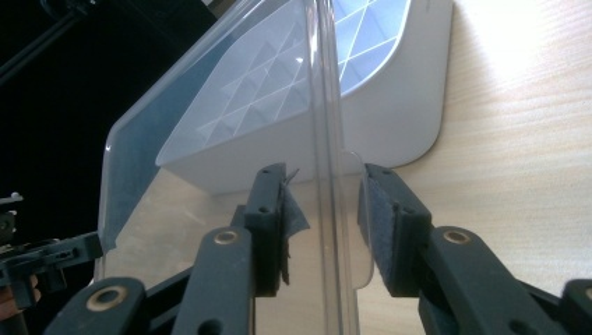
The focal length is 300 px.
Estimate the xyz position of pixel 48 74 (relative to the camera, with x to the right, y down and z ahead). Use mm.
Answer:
(-1054, -395, 1283)

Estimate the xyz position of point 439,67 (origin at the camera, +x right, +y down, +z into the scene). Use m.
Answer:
(0.104, -0.072, 0.218)

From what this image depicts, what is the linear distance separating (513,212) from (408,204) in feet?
0.394

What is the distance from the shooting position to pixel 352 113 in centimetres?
18.6

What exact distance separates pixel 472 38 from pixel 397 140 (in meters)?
0.127

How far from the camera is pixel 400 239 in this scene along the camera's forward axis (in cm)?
7.2

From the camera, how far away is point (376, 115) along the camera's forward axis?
0.184 metres

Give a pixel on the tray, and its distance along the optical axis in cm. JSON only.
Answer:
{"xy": [411, 105], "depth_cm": 18.3}

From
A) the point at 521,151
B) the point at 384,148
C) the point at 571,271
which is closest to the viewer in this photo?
the point at 571,271

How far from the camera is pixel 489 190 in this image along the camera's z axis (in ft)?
0.562

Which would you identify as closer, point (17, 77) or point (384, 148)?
point (384, 148)

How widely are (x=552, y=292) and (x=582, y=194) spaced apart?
0.164ft

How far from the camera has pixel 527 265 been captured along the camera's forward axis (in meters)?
0.141

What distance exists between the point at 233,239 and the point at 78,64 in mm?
1651

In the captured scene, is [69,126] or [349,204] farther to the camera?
[69,126]

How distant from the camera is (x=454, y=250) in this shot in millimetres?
64

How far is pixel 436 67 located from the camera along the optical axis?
213mm

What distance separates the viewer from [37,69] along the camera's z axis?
1.257 metres
